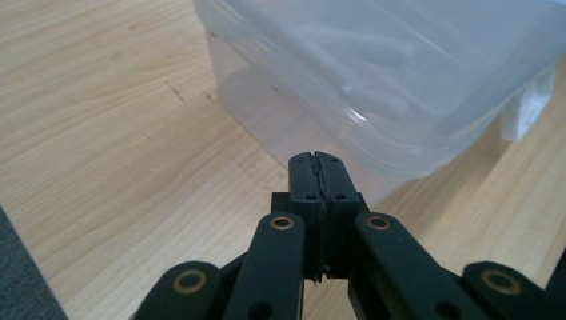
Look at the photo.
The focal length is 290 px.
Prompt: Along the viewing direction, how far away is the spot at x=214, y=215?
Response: I'd estimate 244 millimetres.

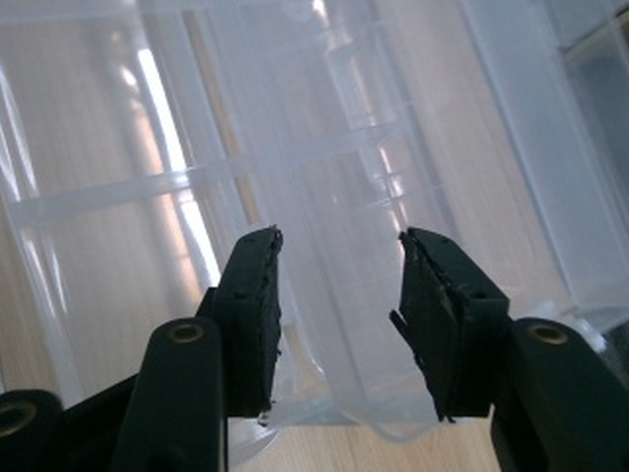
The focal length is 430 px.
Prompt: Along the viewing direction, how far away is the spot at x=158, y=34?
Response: I'd estimate 322 millimetres.

